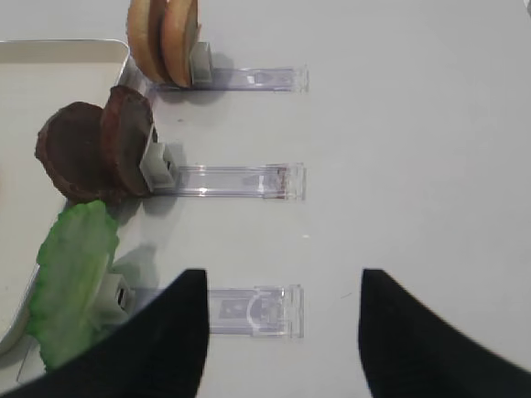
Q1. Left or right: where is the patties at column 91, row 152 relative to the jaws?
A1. Left.

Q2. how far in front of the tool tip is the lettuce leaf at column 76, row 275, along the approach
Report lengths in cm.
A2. Around 13.9 cm.

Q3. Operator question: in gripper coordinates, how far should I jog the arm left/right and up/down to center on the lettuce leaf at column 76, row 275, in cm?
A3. Left by 12.7 cm and down by 7.5 cm.

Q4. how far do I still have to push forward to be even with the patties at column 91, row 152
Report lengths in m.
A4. Around 0.258 m.

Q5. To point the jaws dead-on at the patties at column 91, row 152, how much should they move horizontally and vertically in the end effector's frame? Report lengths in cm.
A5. Left by 15.8 cm and down by 2.8 cm.

